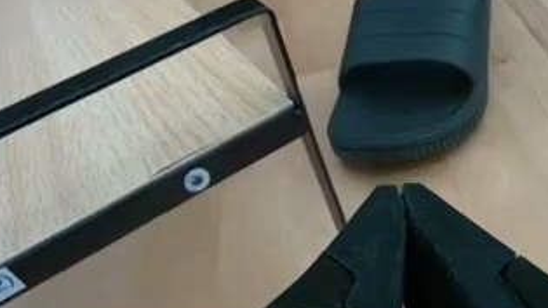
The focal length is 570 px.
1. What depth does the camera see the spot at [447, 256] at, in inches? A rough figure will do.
3
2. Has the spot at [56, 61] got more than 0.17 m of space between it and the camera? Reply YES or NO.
YES
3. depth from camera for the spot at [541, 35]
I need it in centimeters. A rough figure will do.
42
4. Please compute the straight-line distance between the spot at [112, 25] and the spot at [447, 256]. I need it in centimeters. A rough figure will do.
21
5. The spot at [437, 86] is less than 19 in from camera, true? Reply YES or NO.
YES
